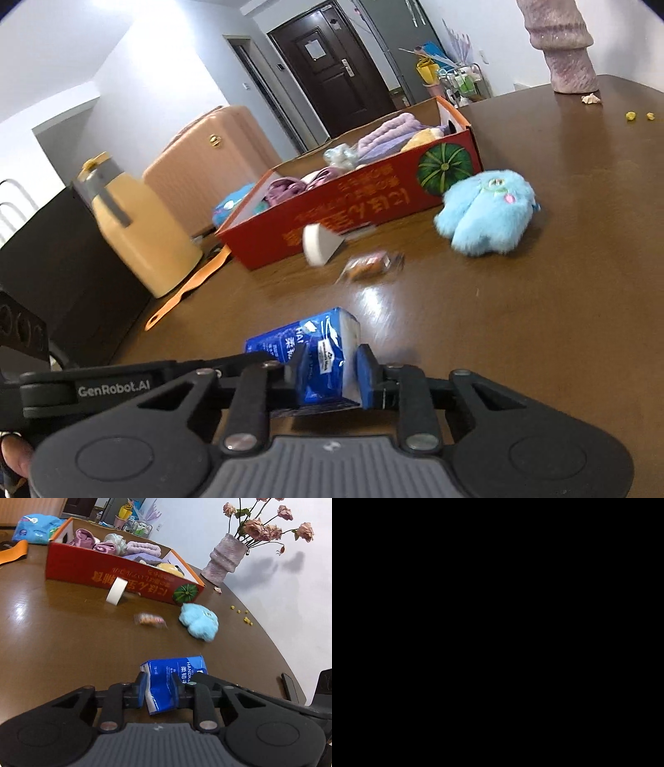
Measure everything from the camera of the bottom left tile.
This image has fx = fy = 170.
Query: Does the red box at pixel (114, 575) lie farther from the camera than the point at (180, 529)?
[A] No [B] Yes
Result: [A] No
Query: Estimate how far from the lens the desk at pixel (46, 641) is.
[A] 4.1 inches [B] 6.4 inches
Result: [B] 6.4 inches
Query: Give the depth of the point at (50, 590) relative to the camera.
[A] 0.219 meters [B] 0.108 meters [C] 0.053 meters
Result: [A] 0.219 meters
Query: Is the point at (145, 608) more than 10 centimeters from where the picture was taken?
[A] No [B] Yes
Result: [B] Yes
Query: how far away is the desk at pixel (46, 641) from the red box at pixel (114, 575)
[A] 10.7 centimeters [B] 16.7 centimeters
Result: [B] 16.7 centimeters
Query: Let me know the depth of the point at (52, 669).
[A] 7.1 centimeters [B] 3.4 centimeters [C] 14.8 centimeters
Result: [C] 14.8 centimeters
